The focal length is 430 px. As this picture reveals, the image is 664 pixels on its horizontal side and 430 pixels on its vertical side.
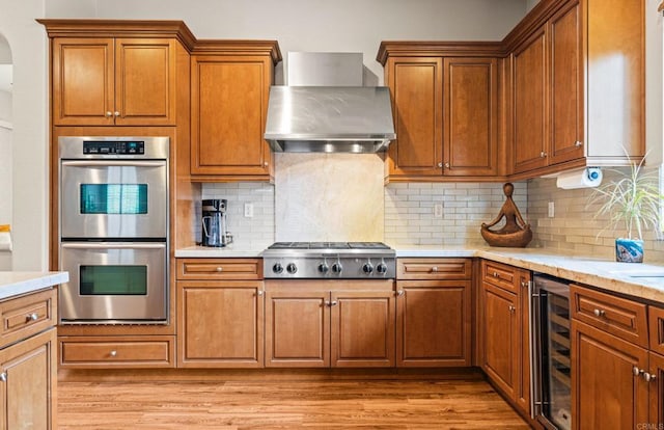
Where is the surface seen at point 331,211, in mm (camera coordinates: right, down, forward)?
(-4, -31, 3654)

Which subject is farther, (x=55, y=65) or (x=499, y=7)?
(x=499, y=7)

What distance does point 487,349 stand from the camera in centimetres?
290

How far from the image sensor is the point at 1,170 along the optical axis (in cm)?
538

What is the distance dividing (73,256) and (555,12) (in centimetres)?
343

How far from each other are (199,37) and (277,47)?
75cm

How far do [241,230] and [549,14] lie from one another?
2.68 metres

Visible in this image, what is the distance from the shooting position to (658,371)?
139cm

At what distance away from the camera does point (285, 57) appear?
361 centimetres

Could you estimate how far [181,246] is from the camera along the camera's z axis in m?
3.08

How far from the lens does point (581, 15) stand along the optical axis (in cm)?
231

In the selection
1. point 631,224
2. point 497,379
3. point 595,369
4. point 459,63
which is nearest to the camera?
point 595,369

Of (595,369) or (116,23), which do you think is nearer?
(595,369)

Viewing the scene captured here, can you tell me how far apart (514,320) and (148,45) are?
295 cm

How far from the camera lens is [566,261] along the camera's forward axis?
2.24 m

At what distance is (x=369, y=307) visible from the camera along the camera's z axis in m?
2.99

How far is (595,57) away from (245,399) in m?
2.82

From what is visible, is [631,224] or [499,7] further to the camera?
[499,7]

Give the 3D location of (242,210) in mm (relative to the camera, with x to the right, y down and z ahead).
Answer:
(-754, -39, 3633)

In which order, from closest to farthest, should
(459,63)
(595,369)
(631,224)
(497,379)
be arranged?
1. (595,369)
2. (631,224)
3. (497,379)
4. (459,63)

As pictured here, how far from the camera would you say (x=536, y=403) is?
2.26 meters

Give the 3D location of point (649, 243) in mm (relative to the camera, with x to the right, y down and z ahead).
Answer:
(1698, 152, 2309)

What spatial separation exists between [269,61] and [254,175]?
87cm
